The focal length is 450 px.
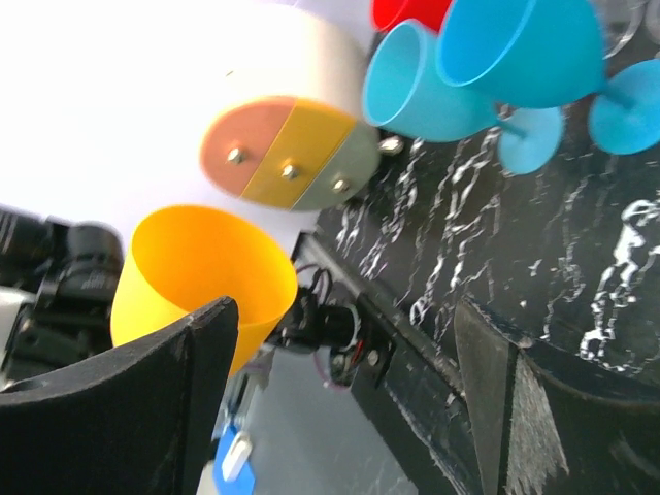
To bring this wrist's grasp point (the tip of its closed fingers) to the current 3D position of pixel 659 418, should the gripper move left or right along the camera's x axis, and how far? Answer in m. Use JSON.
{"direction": "right", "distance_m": 0.030}

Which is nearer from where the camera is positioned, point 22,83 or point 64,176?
point 22,83

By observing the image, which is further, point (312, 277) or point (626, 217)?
point (312, 277)

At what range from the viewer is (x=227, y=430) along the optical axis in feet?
3.493

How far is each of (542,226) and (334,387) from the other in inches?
16.55

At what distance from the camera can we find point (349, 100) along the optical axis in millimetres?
564

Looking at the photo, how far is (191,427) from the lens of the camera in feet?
0.357

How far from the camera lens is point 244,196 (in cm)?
67.3

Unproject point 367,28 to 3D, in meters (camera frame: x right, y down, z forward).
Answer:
(0.068, -0.387, 0.787)

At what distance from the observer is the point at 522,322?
394 mm

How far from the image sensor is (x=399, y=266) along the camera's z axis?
0.583 meters

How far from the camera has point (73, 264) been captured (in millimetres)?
371

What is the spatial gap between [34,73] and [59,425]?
2.501 feet

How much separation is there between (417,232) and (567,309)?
23.6 cm

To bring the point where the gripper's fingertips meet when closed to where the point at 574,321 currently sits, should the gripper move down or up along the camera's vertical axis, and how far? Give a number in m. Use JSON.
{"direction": "down", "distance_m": 0.041}

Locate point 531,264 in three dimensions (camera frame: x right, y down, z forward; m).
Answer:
(0.185, 0.016, 0.395)

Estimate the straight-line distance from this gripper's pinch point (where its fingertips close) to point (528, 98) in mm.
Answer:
208

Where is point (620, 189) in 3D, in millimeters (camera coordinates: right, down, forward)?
(228, -46, 331)

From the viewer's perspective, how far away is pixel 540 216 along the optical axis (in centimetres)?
39.5

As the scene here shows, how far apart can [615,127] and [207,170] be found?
48.6cm

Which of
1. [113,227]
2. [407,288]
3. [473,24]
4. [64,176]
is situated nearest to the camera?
[473,24]

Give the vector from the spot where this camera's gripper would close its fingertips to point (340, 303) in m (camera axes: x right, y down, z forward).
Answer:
(0.013, 0.069, 0.552)

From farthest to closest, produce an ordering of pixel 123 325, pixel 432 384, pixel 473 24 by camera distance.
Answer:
pixel 432 384, pixel 473 24, pixel 123 325

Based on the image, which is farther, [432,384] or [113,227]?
[113,227]

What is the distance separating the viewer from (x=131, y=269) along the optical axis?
0.666 feet

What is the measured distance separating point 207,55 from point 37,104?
9.98 inches

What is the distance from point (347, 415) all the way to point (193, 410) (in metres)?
0.569
